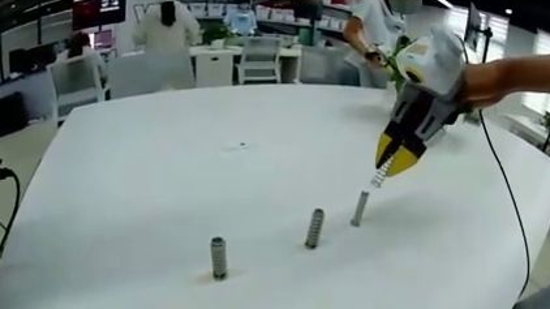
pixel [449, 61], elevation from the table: 262 millimetres
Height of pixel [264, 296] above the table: 0 millimetres
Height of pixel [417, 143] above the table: 152 millimetres
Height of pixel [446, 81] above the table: 239 millimetres
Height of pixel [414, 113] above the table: 180 millimetres
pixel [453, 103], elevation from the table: 213 millimetres
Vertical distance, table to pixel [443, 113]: 198 millimetres
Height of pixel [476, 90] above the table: 239 millimetres
